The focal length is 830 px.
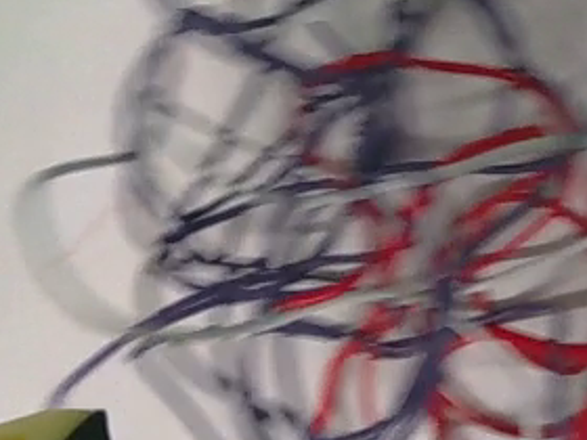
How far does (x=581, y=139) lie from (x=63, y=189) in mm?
134

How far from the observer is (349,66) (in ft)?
0.556

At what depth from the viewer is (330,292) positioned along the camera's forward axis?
0.183 metres

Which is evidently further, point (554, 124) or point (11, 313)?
point (11, 313)

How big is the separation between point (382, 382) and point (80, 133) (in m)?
0.098

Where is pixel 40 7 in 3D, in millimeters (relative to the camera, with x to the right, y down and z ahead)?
(-64, -55, 212)

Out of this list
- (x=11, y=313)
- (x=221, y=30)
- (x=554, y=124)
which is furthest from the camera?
(x=11, y=313)

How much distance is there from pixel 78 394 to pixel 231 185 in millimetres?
82

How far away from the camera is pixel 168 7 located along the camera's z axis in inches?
7.50

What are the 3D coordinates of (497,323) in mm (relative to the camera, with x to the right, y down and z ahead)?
(41, 21, 163)

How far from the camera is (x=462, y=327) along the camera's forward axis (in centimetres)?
16.8

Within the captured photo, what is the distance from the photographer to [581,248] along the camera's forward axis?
5.91 inches

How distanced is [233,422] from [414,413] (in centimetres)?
4.9

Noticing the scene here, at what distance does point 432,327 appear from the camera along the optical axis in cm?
17.1

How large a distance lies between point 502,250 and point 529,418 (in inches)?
1.35

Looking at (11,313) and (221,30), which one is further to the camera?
(11,313)

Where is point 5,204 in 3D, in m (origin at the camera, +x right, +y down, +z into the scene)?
(-0.079, -0.005, 0.233)

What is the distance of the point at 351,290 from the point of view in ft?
0.590

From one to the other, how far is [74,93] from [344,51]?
78 millimetres

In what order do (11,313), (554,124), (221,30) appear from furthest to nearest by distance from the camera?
1. (11,313)
2. (221,30)
3. (554,124)

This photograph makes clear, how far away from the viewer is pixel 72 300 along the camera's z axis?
22.7 cm

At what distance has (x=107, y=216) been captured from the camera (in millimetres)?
214
